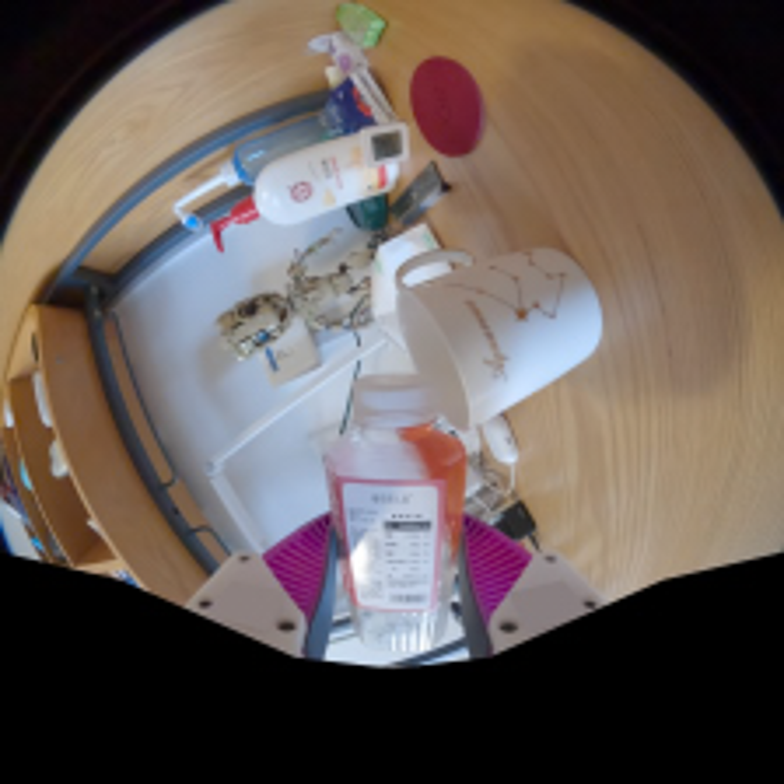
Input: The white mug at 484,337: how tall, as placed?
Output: 3.5 inches
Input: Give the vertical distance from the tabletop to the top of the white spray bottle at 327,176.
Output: 5.8 inches
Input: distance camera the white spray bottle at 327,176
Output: 8.8 inches
